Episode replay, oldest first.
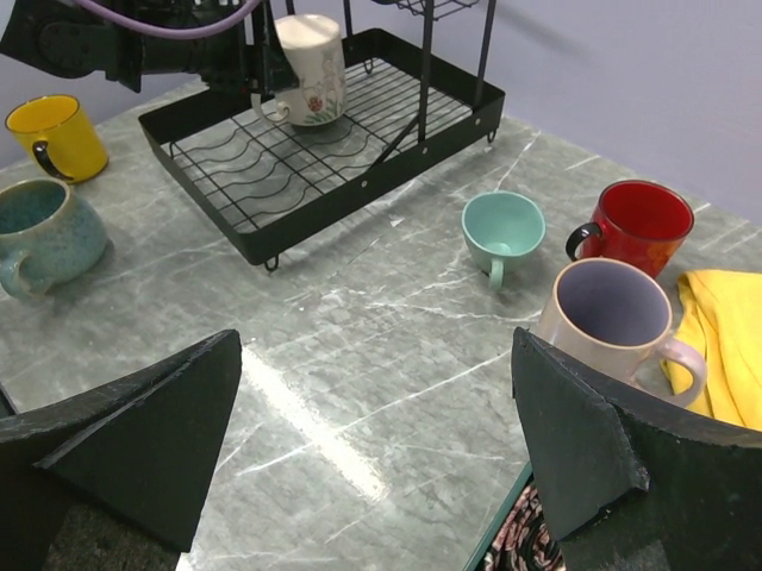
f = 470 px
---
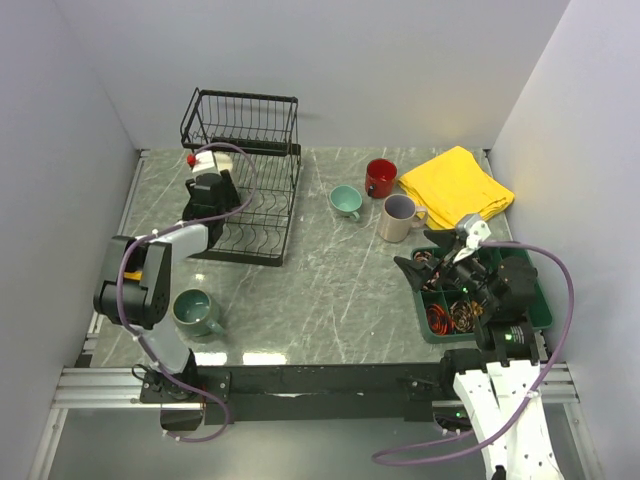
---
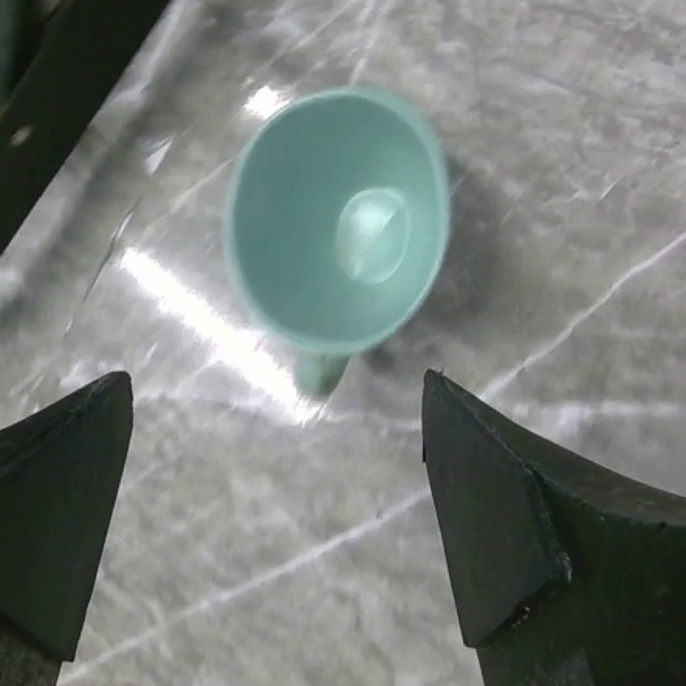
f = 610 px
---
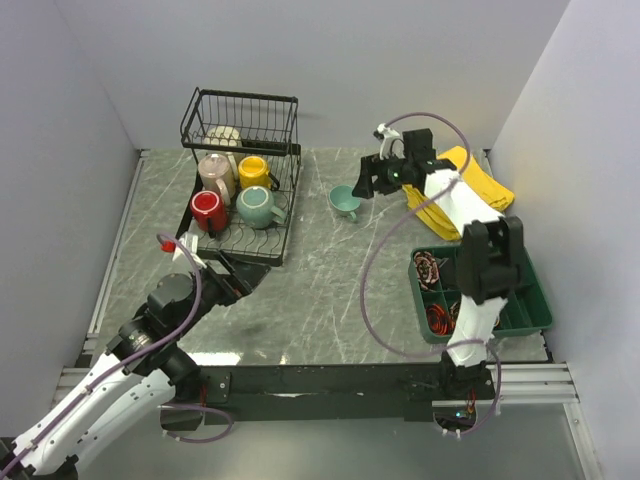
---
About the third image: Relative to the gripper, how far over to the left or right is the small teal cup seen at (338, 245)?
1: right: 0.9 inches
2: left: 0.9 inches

1

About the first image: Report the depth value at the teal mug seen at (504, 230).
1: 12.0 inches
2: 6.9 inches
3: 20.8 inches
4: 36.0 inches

3

